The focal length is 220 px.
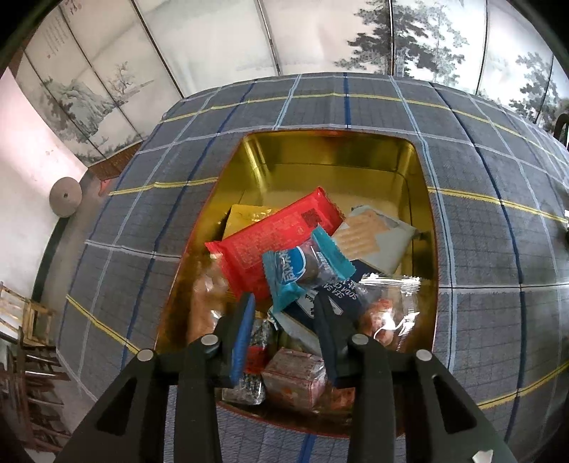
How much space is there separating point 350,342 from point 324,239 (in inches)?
2.80

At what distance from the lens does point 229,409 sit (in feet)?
0.320

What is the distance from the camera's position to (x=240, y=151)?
0.679 ft

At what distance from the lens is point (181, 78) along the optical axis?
74.5 centimetres

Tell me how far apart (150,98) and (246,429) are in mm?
1364

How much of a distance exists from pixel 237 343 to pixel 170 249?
18.7 centimetres

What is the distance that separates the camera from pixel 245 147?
0.701 ft

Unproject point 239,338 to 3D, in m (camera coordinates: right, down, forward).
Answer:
(-0.017, 0.037, 0.079)

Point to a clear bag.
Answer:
[388, 306]

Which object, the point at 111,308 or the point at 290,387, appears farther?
the point at 111,308

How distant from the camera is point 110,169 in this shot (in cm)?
136.5

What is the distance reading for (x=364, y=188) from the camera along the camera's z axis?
0.682 feet

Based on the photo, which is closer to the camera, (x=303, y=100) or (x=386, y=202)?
(x=386, y=202)

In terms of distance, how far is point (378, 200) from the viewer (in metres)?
0.199

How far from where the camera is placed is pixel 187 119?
1.267 feet

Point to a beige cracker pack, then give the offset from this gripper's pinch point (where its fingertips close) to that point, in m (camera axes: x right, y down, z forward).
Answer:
[373,239], offset (0.065, -0.037, 0.018)

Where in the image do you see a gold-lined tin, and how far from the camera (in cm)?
[334, 153], 21.2 cm

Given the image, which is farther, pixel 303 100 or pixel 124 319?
pixel 303 100

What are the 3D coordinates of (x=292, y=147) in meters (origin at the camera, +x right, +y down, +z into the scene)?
(0.010, -0.100, 0.219)

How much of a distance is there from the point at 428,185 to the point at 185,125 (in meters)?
0.438
